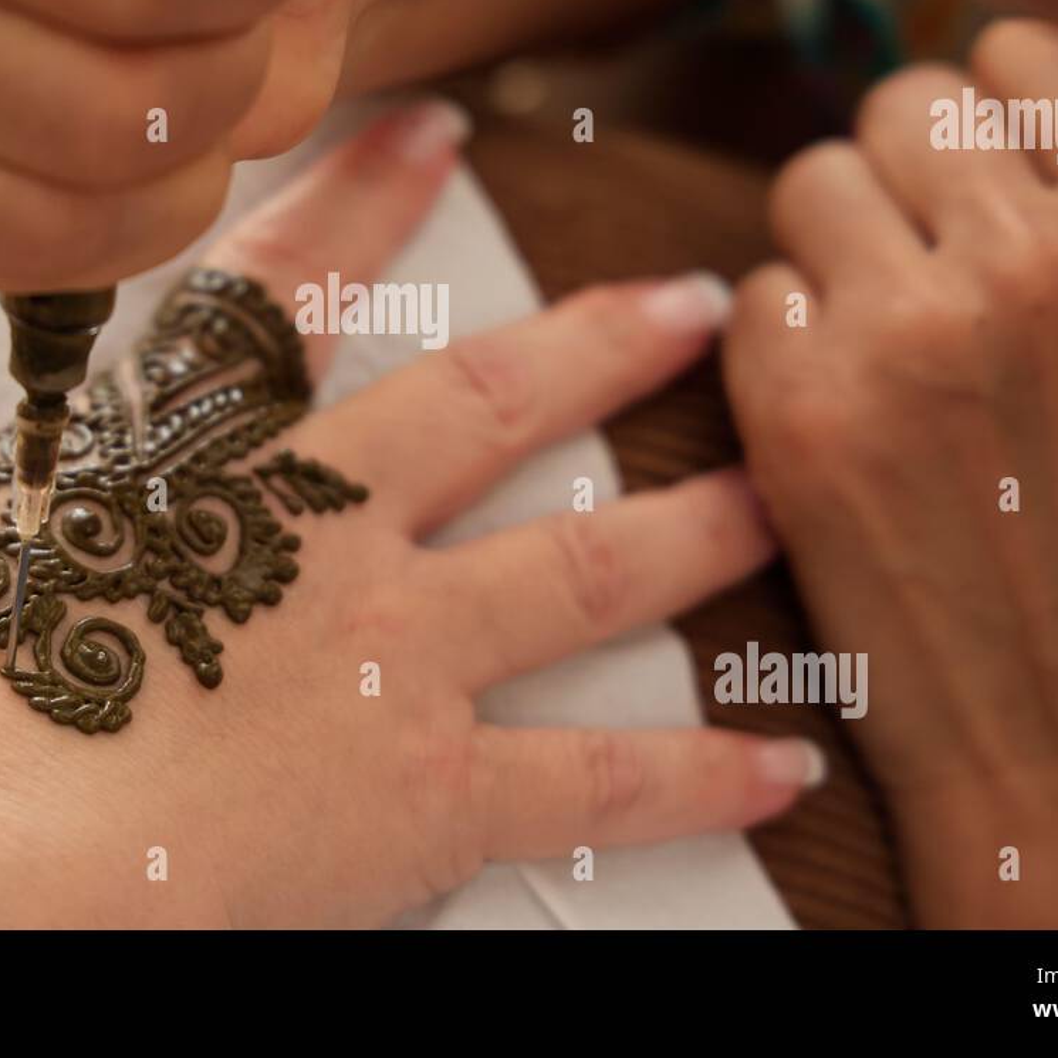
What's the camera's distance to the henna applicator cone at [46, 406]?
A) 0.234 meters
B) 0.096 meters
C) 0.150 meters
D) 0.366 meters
D
